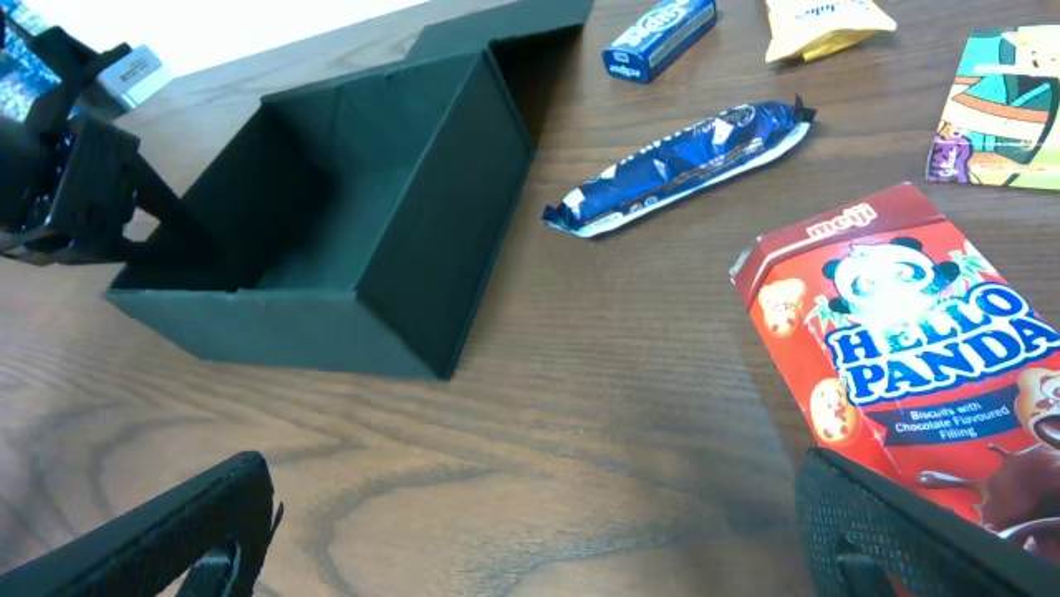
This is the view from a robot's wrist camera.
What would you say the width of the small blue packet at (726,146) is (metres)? About 0.032 m across.
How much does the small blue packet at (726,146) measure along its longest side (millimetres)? Estimated 146 mm.
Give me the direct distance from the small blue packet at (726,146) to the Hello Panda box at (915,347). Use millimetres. I'd say 146 mm.
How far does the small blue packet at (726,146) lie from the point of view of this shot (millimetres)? Approximately 276 mm.
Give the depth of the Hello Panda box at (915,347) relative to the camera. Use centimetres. Somewhere near 16.4 cm.
